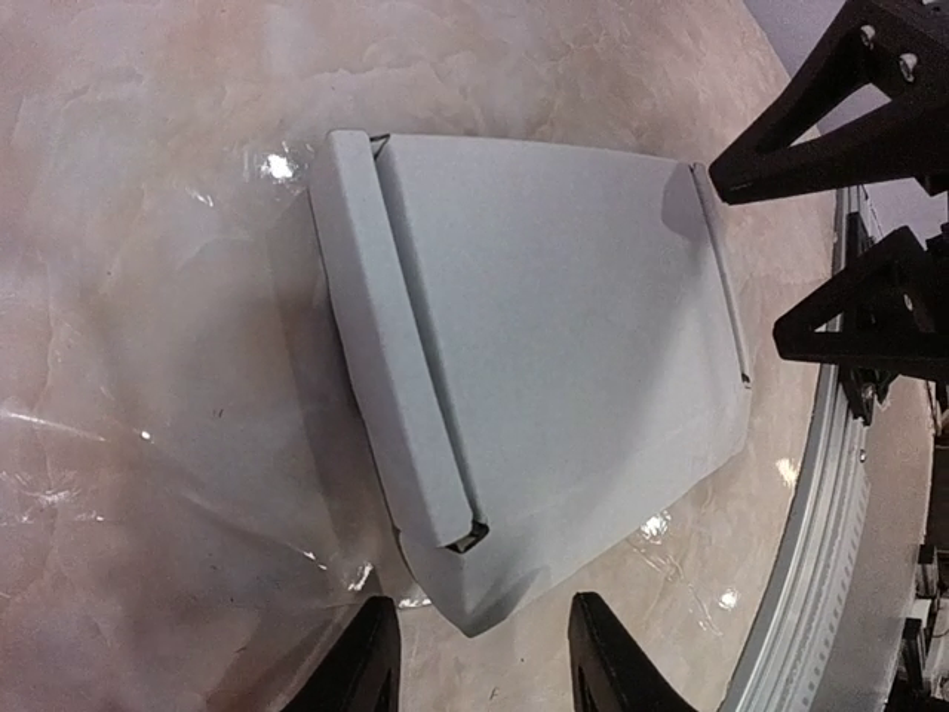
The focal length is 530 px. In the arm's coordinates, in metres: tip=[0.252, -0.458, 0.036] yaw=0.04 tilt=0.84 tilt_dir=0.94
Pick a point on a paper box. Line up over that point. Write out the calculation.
Paper box: at (549, 341)
Spot straight below the gripper: (471, 611)
Gap right in the picture ≈ 0.017 m
Gap up in the picture ≈ 0.055 m
Picture right, in the arm's axes = (cos(yaw), sin(yaw)) = (cos(0.04), sin(0.04)) = (0.999, 0.040)
Picture up, in the arm's axes = (-sin(yaw), cos(yaw)) = (-0.040, 0.999)
Move = gap right × picture right + gap up × picture up = 0.017 × (0.999, 0.040) + 0.055 × (-0.040, 0.999) = (0.015, 0.056) m
Goal = tip + move = (0.252, -0.458) + (0.015, 0.056) = (0.267, -0.402) m
Length of the move = √(0.015² + 0.056²) = 0.058 m
Lined up before moving (within 0.02 m)? 0.058 ≥ 0.02, so no
